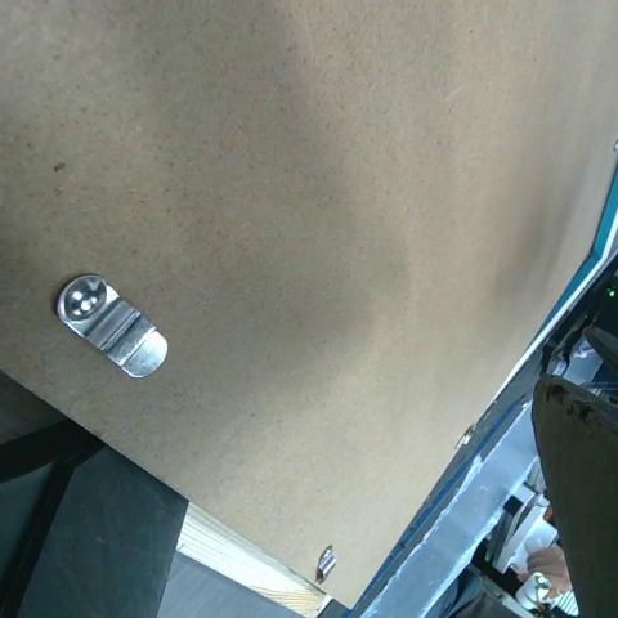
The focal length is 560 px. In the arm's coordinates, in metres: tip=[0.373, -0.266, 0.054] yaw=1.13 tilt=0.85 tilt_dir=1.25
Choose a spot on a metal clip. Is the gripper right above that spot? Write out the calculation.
Metal clip: pixel (94, 312)
Where the gripper would land: (325, 351)
Offset right in the image ≈ -0.051 m
Offset up in the image ≈ 0.056 m
Image right, in the arm's axes = (cos(yaw), sin(yaw)) = (cos(1.13), sin(1.13)) = (0.427, 0.904)
Image up, in the arm's axes = (-sin(yaw), cos(yaw)) = (-0.904, 0.427)
Move = offset right * image right + offset up * image up = -0.051 * (0.427, 0.904) + 0.056 * (-0.904, 0.427) = (-0.072, -0.022) m
Goal = tip + move = (0.373, -0.266) + (-0.072, -0.022) = (0.301, -0.288) m
Distance to move = sqrt((-0.072)^2 + (-0.022)^2) = 0.075 m
Lined up (within 0.02 m)? 0.075 >= 0.02, so no
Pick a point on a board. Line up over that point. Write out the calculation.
Board: pixel (318, 168)
Where the gripper would land: (325, 351)
Offset right in the image ≈ 0.003 m
Offset up in the image ≈ 0.057 m
Image right, in the arm's axes = (cos(yaw), sin(yaw)) = (cos(1.13), sin(1.13)) = (0.427, 0.904)
Image up, in the arm's axes = (-sin(yaw), cos(yaw)) = (-0.904, 0.427)
Move = offset right * image right + offset up * image up = 0.003 * (0.427, 0.904) + 0.057 * (-0.904, 0.427) = (-0.050, 0.027) m
Goal = tip + move = (0.373, -0.266) + (-0.050, 0.027) = (0.323, -0.239) m
Distance to move = sqrt((-0.050)^2 + 0.027^2) = 0.057 m
Lined up already (within 0.02 m)? 0.057 >= 0.02, so no
